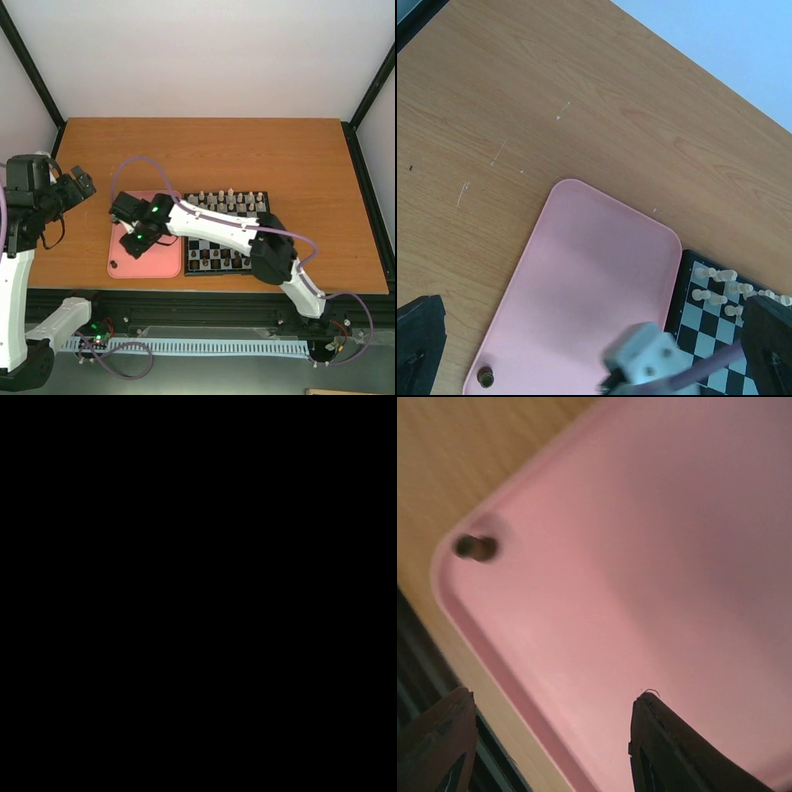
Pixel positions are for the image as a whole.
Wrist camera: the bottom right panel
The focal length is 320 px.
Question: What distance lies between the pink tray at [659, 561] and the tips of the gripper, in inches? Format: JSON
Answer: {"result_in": 4.6}

